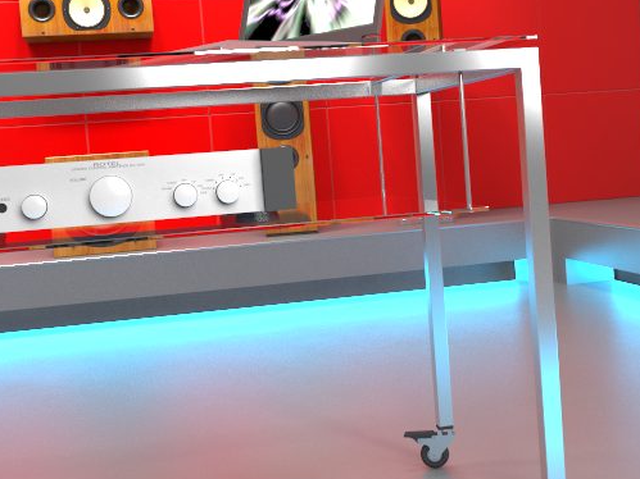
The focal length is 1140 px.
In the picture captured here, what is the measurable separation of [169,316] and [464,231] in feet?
3.70

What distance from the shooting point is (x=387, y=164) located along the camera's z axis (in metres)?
4.97

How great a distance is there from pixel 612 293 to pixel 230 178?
274cm

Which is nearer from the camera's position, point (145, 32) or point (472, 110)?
point (145, 32)

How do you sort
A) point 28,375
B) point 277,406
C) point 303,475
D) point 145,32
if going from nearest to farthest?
point 303,475 → point 277,406 → point 28,375 → point 145,32

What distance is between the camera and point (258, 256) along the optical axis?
4.10 m

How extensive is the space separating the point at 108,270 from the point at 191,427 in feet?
5.43

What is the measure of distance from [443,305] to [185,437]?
0.71m

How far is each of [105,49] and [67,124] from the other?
0.35 meters

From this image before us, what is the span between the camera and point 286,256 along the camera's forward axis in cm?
412

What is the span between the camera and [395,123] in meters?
4.96

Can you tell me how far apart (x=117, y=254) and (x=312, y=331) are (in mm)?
893

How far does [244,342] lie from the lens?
350cm

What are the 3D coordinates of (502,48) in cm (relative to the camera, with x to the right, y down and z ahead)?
(24, -26, 150)

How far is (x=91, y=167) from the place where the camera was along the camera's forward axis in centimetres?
136

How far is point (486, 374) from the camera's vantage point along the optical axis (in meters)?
2.72

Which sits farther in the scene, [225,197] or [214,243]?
[214,243]

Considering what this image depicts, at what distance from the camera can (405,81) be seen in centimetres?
191

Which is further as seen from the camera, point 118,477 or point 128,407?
point 128,407

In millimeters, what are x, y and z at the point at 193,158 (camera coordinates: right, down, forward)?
(-151, -98, 1381)

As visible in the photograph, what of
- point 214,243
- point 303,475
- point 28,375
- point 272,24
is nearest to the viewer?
point 272,24

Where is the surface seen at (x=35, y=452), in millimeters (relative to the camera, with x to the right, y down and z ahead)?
(-568, 428, 2358)

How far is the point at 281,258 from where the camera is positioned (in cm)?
412
